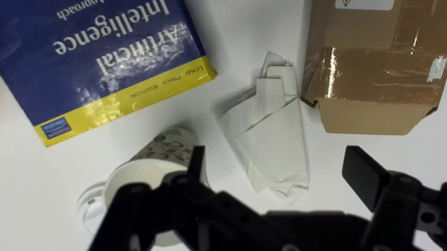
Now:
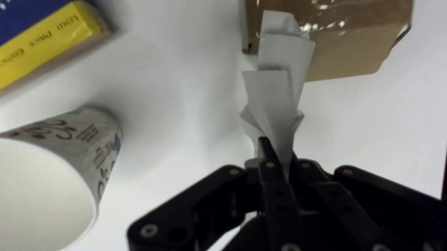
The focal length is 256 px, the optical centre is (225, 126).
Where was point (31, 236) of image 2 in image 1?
hidden
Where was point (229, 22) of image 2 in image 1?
[301, 75]
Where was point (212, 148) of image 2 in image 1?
[267, 170]
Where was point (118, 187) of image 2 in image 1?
hidden
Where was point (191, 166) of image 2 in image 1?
[247, 182]
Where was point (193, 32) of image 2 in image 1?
[273, 79]
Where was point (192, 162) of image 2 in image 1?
[249, 179]
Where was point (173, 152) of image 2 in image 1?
[236, 169]
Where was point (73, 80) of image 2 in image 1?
[171, 104]
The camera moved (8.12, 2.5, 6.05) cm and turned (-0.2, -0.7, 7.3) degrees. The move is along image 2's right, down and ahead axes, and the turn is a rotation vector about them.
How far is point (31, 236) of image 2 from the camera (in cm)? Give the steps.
In image 1: hidden, so can't triangulate
Depth ≈ 16.4 cm
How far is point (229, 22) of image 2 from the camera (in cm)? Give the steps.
In image 1: (301, 75)
Lens distortion: small
Corrected for the turn = (301, 75) rotated by (0.2, 0.7, -7.3) degrees = (297, 64)
Shift in x = 297 - 229 = 68 px
Pixels from centre = 297 - 225 = 72 px
Depth = (focal length × move right - pixels from centre × move ahead) / shift = (256 × 8.12 - 72 × 6.05) / 68 = (2078.72 - 435.6) / 68 = 1643.12 / 68 = 24.2 cm
